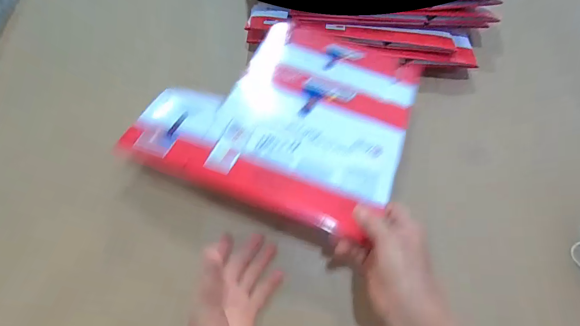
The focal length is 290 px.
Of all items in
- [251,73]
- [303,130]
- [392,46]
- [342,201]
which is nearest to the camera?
[342,201]

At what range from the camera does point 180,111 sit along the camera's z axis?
14.88 inches

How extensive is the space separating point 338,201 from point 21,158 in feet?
1.73

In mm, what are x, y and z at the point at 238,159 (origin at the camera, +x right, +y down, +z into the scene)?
(-62, -4, 343)

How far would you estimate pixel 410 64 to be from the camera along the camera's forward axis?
1.427 ft

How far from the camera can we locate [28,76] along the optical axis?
0.49m

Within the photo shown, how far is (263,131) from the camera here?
14.22 inches

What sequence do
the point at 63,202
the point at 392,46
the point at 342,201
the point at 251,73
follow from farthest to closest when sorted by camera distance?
the point at 63,202, the point at 392,46, the point at 251,73, the point at 342,201

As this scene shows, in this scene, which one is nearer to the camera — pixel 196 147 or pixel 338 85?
pixel 196 147

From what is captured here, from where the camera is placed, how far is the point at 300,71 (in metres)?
0.42

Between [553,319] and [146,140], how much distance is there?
0.53 m

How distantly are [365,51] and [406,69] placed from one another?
69 mm

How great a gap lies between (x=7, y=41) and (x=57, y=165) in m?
0.22

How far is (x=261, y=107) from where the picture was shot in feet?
1.24

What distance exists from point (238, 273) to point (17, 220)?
1.358 ft

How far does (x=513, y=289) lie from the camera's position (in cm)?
34.5

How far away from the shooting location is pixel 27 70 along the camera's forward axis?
19.05 inches

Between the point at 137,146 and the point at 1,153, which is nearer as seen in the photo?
the point at 137,146

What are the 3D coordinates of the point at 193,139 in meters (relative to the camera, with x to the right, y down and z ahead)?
(-0.121, -0.030, 0.359)

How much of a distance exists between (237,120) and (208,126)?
0.127 ft

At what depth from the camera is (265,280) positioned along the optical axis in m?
0.34

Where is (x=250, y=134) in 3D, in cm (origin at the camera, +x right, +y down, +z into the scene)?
(-5.0, -3.6, 35.8)
